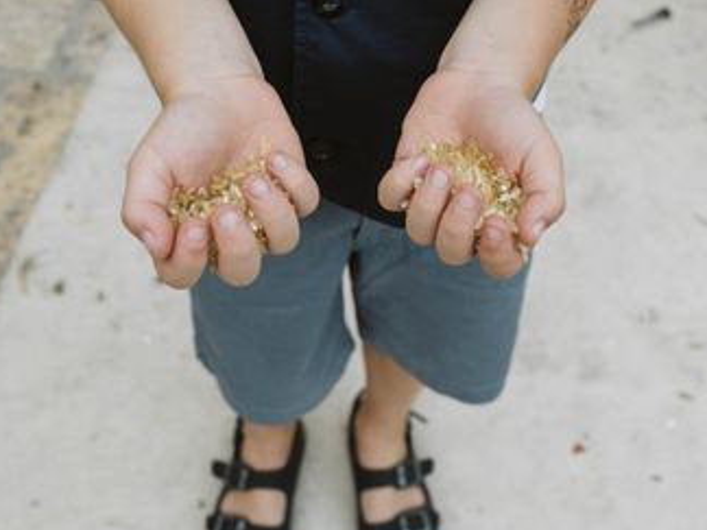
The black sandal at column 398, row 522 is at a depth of 1248 mm.
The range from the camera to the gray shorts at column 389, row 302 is 1117 mm.
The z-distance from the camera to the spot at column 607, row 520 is 1282 mm.
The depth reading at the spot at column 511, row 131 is 867 mm.
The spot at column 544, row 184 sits 843 mm from the camera.
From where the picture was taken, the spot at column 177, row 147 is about 856 mm away.
